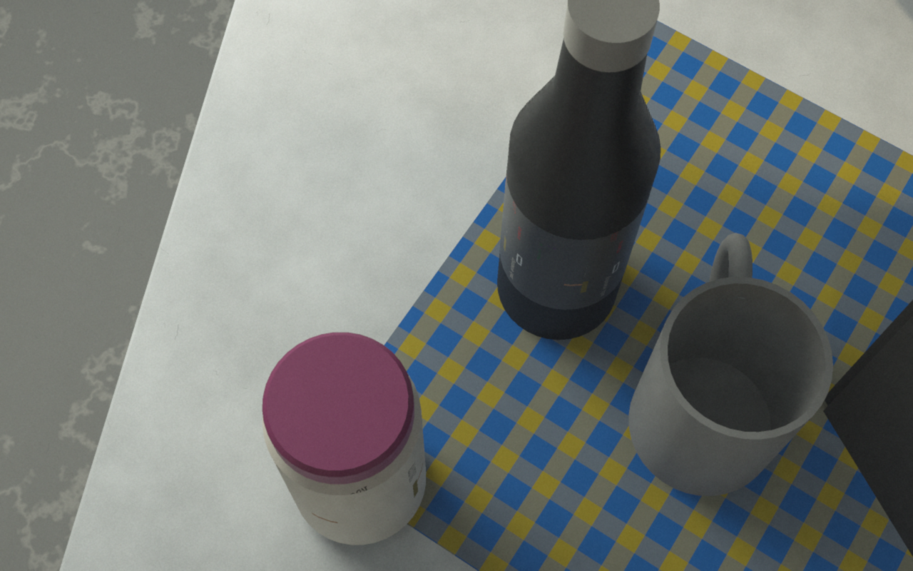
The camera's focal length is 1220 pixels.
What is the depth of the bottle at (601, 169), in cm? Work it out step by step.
Actual size ≈ 5.7 cm
Endpoints: (508, 161), (655, 174)
Apparent size = √((655 − 508)² + (174 − 161)²) = 148 px
Depth = focal length × actual size / apparent size = 1220 × 5.7 / 148 = 47.0 cm
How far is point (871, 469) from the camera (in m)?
0.560
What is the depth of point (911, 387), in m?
0.495
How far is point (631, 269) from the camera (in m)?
0.613
